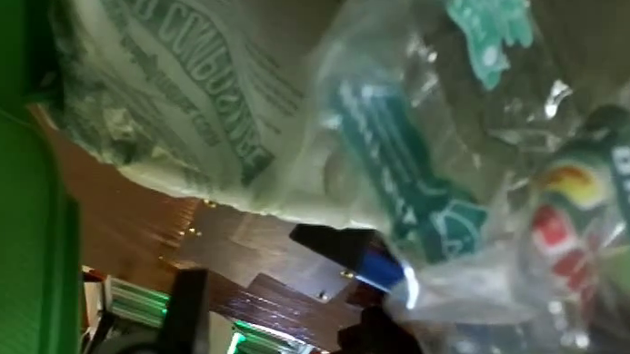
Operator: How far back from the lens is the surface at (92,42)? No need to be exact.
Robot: 20 cm.
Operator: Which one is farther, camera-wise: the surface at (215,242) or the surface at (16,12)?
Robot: The surface at (215,242).
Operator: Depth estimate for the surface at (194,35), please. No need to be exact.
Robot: 23 cm.
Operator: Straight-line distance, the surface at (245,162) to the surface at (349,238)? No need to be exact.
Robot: 8 cm.
